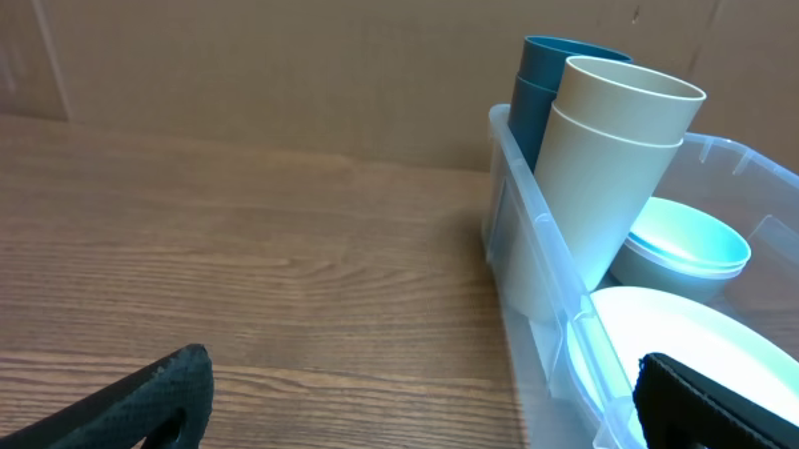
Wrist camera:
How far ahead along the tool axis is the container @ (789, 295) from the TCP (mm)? Estimated 233 mm.
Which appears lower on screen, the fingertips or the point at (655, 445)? The point at (655, 445) is lower in the camera image.
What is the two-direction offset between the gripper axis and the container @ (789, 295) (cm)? You'd move 31 cm to the right and 15 cm down.
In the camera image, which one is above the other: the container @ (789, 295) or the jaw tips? The container @ (789, 295) appears above the jaw tips in the camera image.
